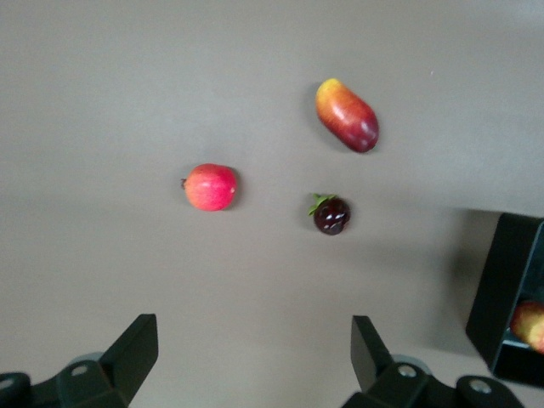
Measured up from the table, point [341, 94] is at 2 in.
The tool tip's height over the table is 16 in.
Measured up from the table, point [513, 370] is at 3 in.
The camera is 22 in above the table.
